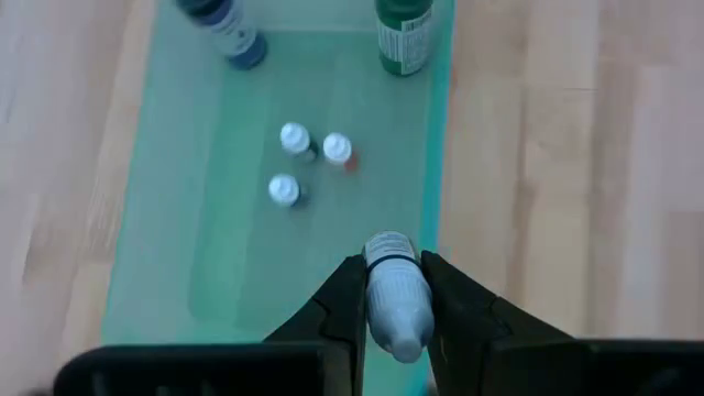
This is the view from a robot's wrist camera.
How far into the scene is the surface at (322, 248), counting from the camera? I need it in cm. That's 26.2 centimetres.
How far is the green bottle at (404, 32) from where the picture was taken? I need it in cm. Somewhere near 21.6 centimetres.
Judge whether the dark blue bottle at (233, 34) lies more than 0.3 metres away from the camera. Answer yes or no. No.
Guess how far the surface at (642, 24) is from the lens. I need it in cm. Its depth is about 25.4 centimetres.
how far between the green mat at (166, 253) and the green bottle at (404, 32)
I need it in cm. Close to 23.5 centimetres.
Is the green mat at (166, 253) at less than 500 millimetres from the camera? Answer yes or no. Yes.
